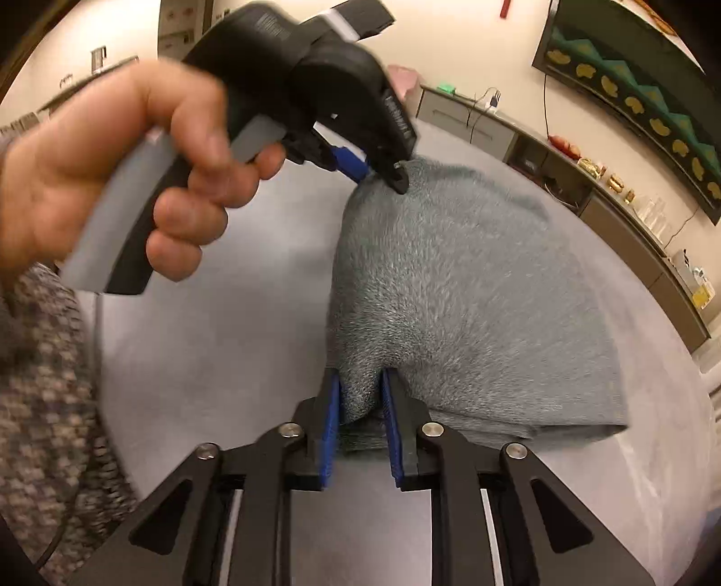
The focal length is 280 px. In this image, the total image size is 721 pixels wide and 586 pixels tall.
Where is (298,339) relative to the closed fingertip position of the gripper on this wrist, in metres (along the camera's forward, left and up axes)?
(0.029, 0.038, 0.016)

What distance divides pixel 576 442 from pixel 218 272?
0.971ft

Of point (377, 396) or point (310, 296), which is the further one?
point (310, 296)

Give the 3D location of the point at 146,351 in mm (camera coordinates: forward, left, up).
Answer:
(130, 131, -29)

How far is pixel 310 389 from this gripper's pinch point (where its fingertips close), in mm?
34

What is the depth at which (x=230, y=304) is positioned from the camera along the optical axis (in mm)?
163

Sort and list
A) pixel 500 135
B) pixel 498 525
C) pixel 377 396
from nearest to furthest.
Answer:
1. pixel 498 525
2. pixel 377 396
3. pixel 500 135

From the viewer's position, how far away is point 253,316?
6.36 inches

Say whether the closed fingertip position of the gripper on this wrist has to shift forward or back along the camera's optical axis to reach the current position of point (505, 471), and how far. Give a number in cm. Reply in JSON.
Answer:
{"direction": "back", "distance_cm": 7.2}

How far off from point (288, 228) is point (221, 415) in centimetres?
14.8

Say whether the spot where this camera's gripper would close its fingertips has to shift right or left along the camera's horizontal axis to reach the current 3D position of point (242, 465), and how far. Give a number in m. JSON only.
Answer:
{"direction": "left", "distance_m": 0.033}

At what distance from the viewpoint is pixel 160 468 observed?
9.7 cm

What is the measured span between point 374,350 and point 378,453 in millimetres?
58

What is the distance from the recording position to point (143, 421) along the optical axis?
0.108 m

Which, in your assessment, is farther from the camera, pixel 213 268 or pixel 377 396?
pixel 213 268

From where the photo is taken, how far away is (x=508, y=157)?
1.045 meters

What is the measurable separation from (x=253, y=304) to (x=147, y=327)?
75 millimetres

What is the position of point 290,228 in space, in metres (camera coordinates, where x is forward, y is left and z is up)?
(0.212, 0.057, 0.061)

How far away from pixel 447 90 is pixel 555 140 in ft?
2.115

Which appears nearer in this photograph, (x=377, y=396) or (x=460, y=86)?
(x=377, y=396)

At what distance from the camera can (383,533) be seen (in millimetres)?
99

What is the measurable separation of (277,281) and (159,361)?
0.310ft

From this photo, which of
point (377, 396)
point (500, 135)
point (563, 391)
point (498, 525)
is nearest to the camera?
point (498, 525)

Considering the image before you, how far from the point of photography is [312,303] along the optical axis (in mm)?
174

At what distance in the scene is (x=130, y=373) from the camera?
0.393ft

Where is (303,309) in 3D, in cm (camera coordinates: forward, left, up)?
(17.1, 3.6, -0.3)

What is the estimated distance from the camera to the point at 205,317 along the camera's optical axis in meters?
0.154
